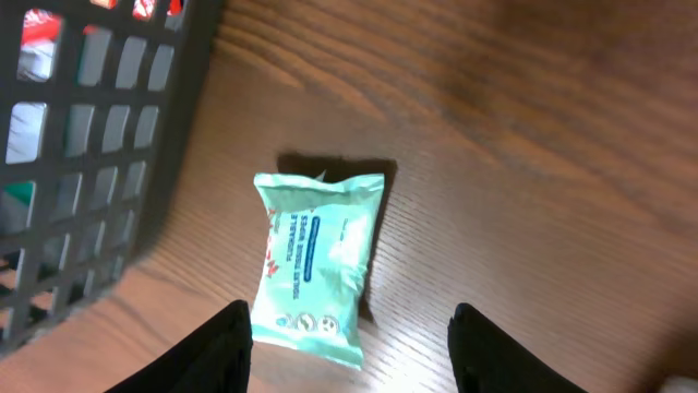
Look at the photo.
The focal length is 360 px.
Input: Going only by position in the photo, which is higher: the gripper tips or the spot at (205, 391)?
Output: the gripper tips
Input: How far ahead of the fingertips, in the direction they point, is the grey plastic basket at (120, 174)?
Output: roughly 123 millimeters
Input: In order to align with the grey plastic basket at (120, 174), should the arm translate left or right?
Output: left
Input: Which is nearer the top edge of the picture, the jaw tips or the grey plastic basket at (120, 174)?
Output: the grey plastic basket at (120, 174)
